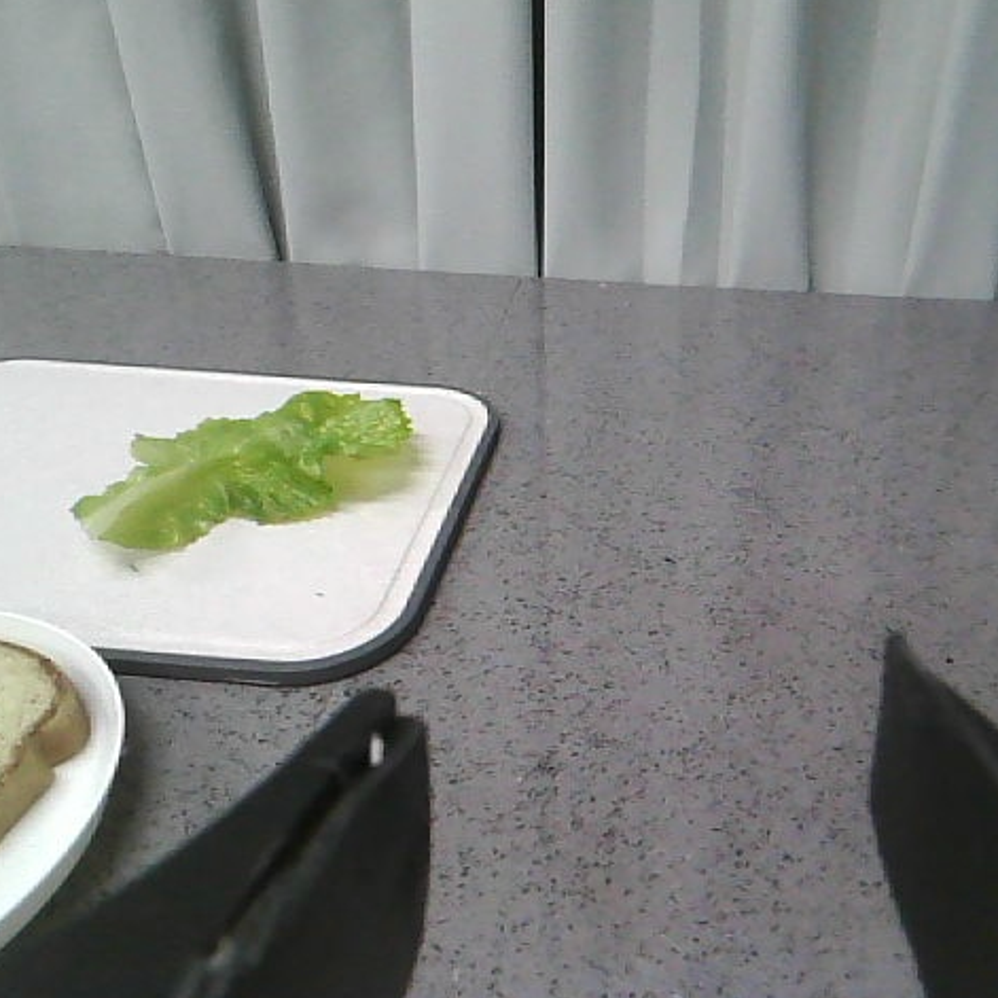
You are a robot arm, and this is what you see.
> Which sits nearest the claw tips: the white cutting board seen at [276, 602] or the lettuce seen at [257, 469]? Answer in a sentence.
From the fingertips, the nearer of the white cutting board seen at [276, 602] and the lettuce seen at [257, 469] is the white cutting board.
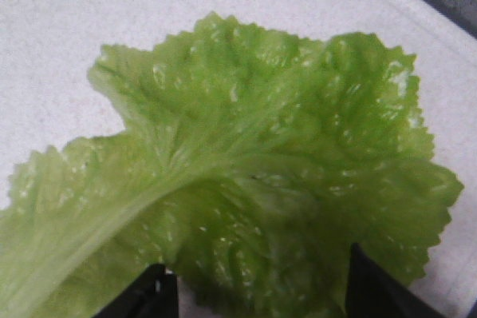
> Which sits nearest the claw tips: the lettuce seen at [272, 149] or the white cutting board seen at [52, 39]? Answer in a sentence.
From the fingertips, the nearer of the lettuce seen at [272, 149] and the white cutting board seen at [52, 39] is the lettuce.
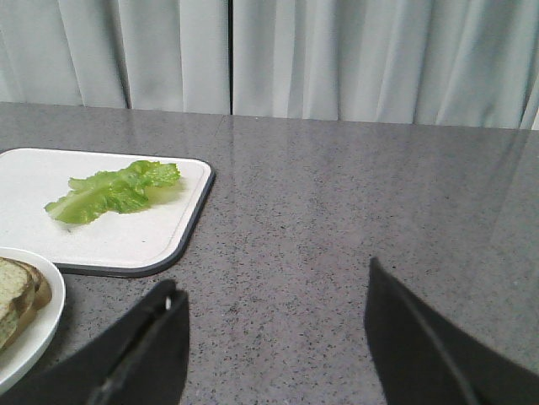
> Which sits nearest the claw tips: the bread seen at [25, 290] or the lettuce seen at [119, 191]? Answer in a sentence.
From the fingertips, the nearer of the bread seen at [25, 290] and the lettuce seen at [119, 191] is the bread.
